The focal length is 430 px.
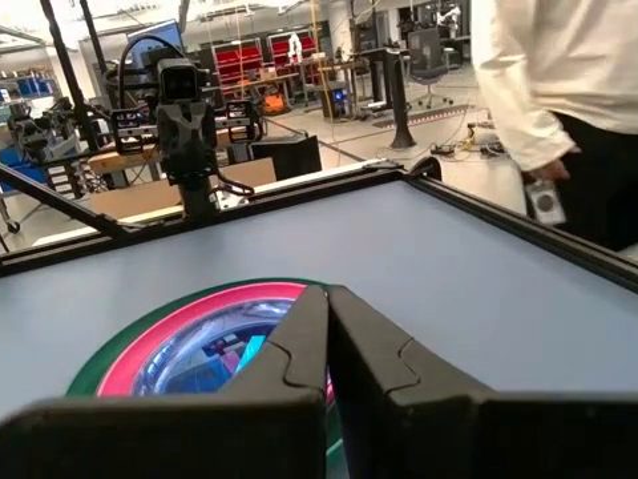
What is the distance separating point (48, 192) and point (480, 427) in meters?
0.768

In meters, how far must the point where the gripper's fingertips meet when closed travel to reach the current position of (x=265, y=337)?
0.253

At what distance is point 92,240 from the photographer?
2.283 feet

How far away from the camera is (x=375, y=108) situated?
4.769 meters

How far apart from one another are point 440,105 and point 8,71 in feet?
14.710

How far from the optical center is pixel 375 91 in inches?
186.43

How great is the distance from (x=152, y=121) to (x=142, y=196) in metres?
0.942

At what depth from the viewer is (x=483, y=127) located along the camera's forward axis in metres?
4.213

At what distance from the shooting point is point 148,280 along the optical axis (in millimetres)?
563

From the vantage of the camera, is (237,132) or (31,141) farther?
(31,141)

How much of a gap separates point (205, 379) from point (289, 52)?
15.356 feet

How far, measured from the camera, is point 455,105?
17.000 feet

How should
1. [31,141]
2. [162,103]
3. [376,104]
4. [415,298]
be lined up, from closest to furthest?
[415,298]
[162,103]
[31,141]
[376,104]

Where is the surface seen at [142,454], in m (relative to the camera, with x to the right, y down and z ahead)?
(-0.015, 0.018, 0.035)

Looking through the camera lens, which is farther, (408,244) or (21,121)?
(21,121)

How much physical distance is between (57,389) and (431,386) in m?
0.421

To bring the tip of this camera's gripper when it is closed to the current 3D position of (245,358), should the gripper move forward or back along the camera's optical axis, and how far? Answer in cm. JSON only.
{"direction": "forward", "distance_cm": 23.0}

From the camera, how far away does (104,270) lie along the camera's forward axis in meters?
0.617

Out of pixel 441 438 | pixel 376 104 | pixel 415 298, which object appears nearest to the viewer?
pixel 441 438

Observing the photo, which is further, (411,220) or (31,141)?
(31,141)

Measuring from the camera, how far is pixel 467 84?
511.2cm

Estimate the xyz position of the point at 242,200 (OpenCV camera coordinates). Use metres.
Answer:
(-0.137, -0.070, 0.765)

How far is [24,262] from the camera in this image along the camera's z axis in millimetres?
665

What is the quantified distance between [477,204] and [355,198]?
0.686ft

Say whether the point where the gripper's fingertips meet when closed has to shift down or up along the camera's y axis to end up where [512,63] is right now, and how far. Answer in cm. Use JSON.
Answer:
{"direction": "up", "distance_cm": 35.1}

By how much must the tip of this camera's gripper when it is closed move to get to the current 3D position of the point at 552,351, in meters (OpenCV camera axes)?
(0.172, 0.066, 0.226)

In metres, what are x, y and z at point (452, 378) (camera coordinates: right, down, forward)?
(0.019, 0.020, 0.065)
